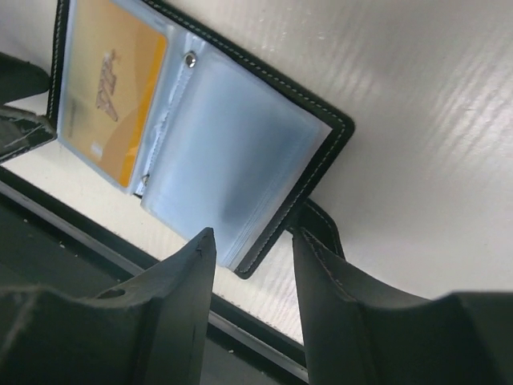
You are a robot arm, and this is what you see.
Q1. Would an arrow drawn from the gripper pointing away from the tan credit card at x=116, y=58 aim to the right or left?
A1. Right

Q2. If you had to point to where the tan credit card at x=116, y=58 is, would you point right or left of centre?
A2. Left

